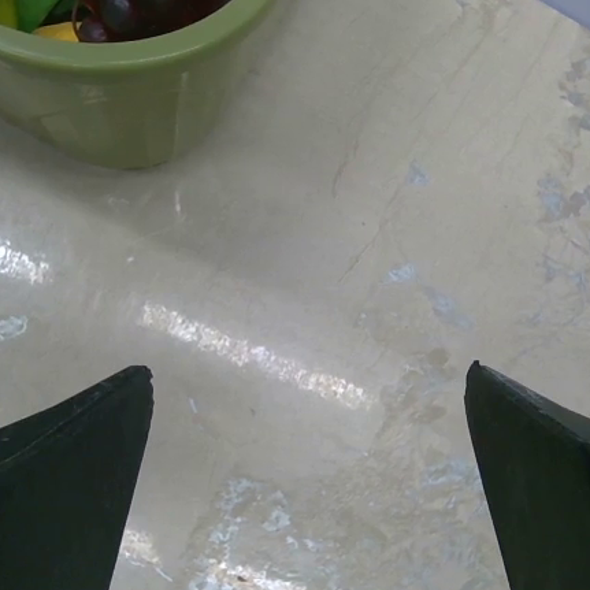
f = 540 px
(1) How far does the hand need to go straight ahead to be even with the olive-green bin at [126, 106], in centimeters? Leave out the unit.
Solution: 11.8
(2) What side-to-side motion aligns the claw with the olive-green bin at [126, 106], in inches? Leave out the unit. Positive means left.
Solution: 2.9
